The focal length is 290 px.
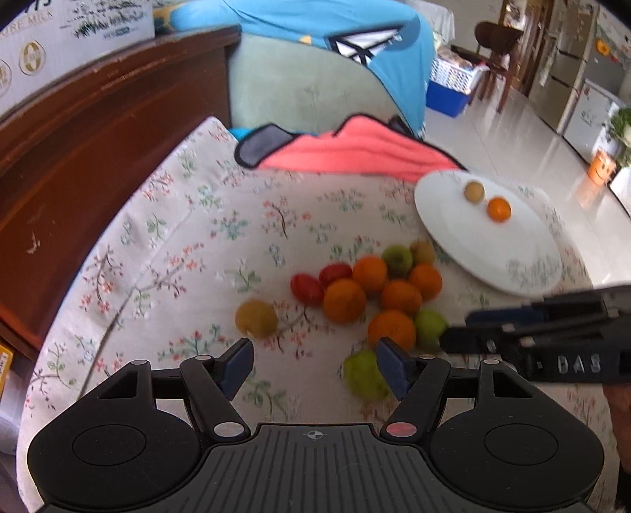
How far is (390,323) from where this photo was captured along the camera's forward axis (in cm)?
19.1

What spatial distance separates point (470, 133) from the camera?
4.446 ft

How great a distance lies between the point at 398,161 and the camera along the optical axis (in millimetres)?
353

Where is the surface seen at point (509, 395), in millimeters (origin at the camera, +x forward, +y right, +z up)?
(71, 60, -38)

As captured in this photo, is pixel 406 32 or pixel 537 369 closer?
pixel 537 369

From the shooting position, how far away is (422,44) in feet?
0.99

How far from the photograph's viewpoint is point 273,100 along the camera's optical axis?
0.41m

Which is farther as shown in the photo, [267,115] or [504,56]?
[504,56]

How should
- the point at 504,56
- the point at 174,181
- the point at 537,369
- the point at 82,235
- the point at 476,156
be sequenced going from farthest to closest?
the point at 504,56, the point at 476,156, the point at 174,181, the point at 82,235, the point at 537,369

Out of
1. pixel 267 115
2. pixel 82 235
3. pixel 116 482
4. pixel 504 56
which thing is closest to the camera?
pixel 116 482

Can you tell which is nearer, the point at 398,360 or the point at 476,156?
the point at 398,360

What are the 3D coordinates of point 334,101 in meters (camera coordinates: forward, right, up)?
(0.396, 0.028, 0.261)

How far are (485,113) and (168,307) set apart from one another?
239.1 centimetres

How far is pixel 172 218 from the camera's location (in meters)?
0.28

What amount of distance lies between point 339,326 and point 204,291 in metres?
0.11

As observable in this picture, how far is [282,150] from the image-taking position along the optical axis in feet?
1.07

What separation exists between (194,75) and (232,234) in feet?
0.76

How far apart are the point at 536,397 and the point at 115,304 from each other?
0.894 feet

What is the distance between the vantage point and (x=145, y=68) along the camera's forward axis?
193mm

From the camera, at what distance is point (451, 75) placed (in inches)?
50.41

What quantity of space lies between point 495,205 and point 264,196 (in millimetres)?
272

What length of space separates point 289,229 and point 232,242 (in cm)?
5.5

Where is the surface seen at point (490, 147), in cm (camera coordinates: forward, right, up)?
(128.2, 93.7, 67.2)
